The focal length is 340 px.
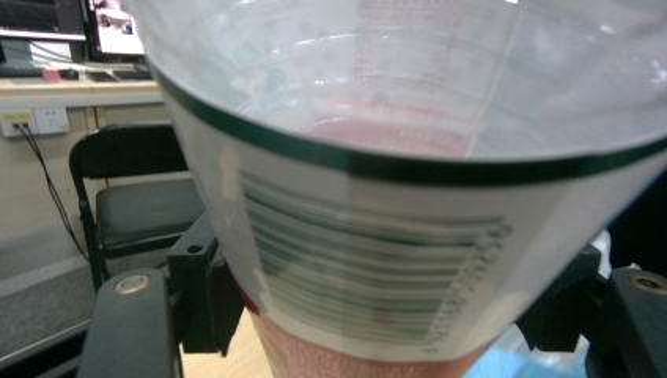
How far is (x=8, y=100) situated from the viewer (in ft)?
3.534

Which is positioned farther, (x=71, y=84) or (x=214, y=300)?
(x=71, y=84)

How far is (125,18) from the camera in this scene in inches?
57.54

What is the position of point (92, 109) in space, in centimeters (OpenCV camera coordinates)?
(-90.5, -29.9, 126.8)

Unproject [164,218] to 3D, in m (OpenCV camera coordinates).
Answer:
(-0.541, 0.092, 1.086)

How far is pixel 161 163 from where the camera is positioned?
3.111 ft

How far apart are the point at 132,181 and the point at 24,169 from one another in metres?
0.337

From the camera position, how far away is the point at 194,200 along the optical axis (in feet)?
3.989

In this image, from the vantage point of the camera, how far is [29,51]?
4.617 feet

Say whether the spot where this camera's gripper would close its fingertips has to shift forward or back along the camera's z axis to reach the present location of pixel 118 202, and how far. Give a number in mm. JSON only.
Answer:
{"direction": "forward", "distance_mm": 1022}

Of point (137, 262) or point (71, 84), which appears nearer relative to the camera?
point (71, 84)

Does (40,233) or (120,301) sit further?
(40,233)

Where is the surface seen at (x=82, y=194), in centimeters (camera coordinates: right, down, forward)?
(-68.6, 1.4, 92.5)

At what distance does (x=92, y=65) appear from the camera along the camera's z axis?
1519 millimetres

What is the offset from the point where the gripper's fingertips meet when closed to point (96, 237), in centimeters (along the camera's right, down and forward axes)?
(-69.7, 13.1, 87.0)

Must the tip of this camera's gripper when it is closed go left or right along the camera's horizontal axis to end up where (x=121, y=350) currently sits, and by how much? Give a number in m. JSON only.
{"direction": "left", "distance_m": 0.042}

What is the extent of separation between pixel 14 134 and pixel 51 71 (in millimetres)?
293

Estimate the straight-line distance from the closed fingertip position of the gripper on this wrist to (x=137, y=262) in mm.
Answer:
1660

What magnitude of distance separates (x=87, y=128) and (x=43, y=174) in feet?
0.724

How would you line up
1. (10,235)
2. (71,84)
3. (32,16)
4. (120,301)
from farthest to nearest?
1. (10,235)
2. (32,16)
3. (71,84)
4. (120,301)

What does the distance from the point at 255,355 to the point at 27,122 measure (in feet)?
4.094

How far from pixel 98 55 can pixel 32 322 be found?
1.084 meters

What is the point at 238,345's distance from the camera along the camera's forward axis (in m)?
0.426

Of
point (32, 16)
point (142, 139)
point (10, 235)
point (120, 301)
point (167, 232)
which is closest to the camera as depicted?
point (120, 301)

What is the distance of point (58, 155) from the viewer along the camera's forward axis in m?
1.244

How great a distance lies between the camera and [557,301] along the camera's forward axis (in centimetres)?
7.4

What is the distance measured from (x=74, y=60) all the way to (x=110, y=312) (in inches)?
76.87
